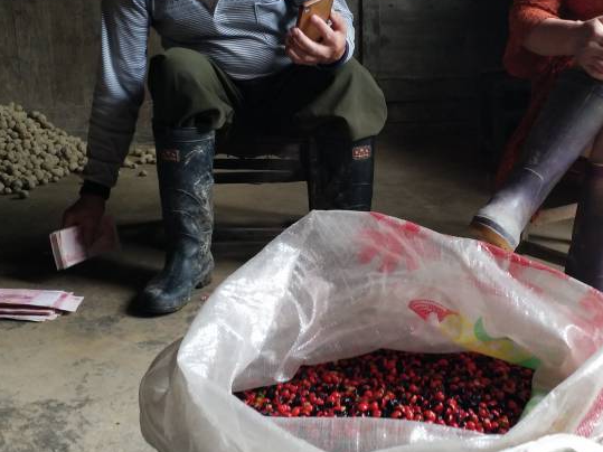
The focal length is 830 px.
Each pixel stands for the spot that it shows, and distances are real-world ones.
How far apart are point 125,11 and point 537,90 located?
1.04m

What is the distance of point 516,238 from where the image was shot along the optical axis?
1523mm

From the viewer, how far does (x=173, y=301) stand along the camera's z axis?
6.71 ft

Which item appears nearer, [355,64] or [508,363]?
[508,363]

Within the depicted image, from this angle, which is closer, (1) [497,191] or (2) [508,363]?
(2) [508,363]

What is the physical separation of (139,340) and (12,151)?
5.83 feet

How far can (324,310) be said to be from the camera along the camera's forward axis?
1130mm

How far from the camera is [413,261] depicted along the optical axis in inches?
42.9

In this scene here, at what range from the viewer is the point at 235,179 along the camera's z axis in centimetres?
241

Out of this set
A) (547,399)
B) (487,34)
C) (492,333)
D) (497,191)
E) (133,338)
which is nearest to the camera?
(547,399)

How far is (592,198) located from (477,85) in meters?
2.83

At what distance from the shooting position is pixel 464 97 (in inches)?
168

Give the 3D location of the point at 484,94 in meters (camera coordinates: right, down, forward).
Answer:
(0.87, -0.62, 3.86)

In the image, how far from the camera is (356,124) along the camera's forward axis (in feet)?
6.83

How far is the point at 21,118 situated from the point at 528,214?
8.90 ft

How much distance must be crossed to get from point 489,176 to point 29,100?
7.02 ft

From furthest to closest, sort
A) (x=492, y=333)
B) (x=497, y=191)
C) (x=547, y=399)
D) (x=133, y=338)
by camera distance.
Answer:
(x=133, y=338) → (x=497, y=191) → (x=492, y=333) → (x=547, y=399)

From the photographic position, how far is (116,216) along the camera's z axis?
291 cm

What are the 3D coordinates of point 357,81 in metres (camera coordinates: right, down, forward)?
(0.14, -0.37, 2.09)

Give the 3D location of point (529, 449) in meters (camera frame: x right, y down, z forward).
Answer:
(0.19, 0.19, 0.69)

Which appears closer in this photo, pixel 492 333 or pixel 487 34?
pixel 492 333

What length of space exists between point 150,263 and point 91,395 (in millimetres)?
788

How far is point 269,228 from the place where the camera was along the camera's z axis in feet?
8.20
